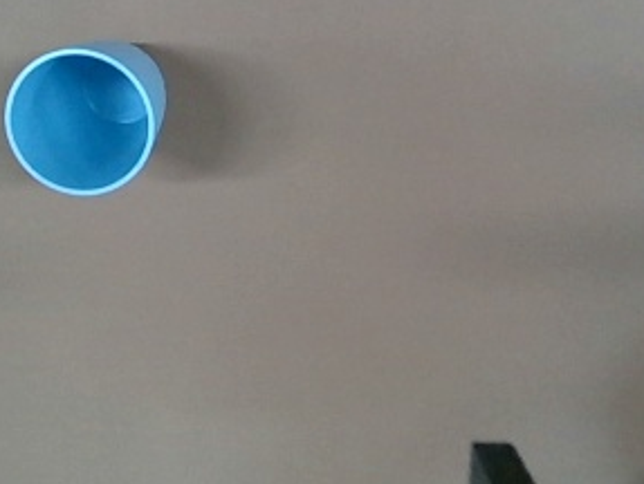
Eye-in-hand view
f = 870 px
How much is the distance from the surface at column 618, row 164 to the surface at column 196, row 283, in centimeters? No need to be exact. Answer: 29
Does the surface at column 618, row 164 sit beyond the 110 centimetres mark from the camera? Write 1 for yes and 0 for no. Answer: 0
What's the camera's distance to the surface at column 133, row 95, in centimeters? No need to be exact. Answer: 54
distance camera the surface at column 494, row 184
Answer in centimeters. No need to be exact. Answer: 57
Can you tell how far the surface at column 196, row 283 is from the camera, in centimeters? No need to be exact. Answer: 59
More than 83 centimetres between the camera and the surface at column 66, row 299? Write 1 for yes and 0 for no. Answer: 0
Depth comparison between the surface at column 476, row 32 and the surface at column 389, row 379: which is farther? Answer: surface at column 389, row 379
